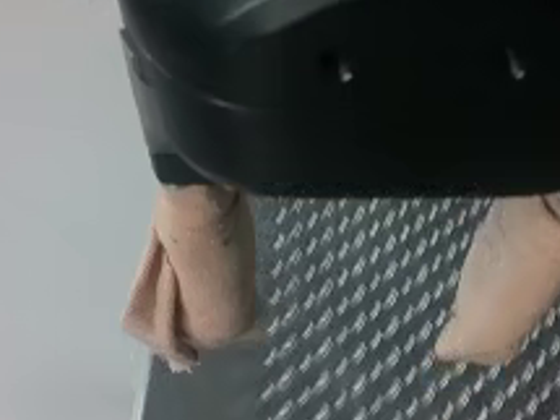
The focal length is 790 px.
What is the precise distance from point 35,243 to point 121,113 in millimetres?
121

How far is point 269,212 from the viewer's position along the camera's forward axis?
0.494 m

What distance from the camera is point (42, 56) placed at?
0.566m

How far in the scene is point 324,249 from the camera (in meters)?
0.483

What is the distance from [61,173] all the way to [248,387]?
0.614 feet

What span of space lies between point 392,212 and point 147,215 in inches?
6.11

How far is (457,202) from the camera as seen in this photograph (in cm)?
52.3

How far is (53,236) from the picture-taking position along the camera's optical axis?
0.470 metres

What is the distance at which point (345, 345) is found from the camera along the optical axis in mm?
441

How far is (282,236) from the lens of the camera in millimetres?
485

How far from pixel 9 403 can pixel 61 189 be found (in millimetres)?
145

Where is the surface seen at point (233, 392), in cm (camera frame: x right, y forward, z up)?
(-2.5, 41.3, -9.6)

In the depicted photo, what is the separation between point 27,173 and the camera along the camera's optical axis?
49.7 cm

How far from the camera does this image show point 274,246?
47.9cm

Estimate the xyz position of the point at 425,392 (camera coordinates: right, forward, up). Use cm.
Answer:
(8.1, 42.8, -10.1)

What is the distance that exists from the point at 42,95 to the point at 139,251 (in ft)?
0.466

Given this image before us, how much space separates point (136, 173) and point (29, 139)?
70mm

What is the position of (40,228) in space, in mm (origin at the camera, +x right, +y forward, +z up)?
(-140, 472, -11)
